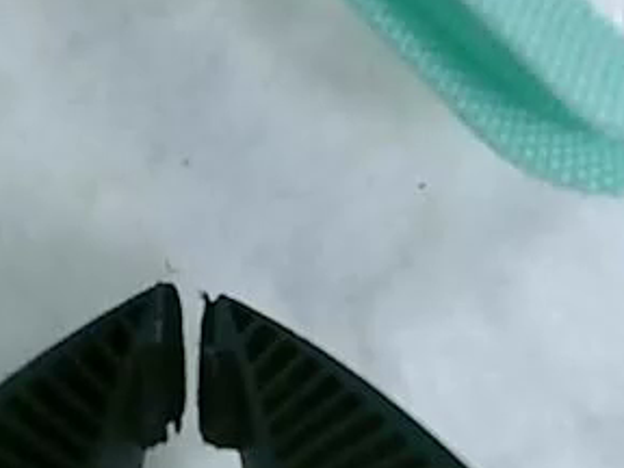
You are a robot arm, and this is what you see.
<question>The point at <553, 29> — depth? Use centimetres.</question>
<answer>approximately 14.7 centimetres</answer>
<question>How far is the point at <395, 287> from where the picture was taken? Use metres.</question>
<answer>approximately 0.160 metres</answer>
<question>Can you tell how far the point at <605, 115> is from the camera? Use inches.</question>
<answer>approximately 5.8 inches</answer>
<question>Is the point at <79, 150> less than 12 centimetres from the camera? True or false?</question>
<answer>false</answer>
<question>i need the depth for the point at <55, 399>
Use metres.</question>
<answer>approximately 0.111 metres</answer>
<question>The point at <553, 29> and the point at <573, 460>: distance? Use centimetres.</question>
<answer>approximately 6.8 centimetres</answer>
